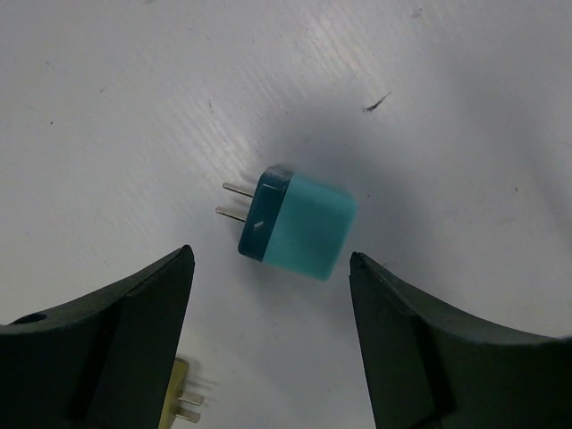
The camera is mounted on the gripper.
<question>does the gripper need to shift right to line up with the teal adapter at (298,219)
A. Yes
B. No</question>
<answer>A. Yes</answer>
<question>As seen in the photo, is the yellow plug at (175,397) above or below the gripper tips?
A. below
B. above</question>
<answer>A. below</answer>
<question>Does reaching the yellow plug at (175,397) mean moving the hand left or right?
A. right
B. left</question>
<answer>B. left</answer>
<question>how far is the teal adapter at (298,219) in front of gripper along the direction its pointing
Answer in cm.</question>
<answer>1.5 cm</answer>
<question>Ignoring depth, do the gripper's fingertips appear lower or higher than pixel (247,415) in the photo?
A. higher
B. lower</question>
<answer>A. higher</answer>
